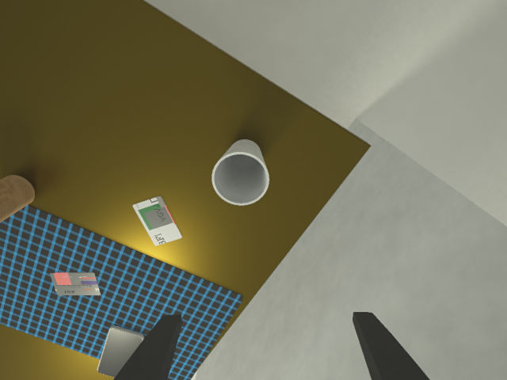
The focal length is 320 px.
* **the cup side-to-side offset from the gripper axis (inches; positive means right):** -1.2
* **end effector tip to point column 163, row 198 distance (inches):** 17.1
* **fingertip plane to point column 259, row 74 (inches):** 15.0
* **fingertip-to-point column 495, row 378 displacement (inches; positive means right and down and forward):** (+10.8, +9.9, +6.7)
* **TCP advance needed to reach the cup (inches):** 14.2
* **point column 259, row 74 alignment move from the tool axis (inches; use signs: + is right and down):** (-0.1, -2.8)
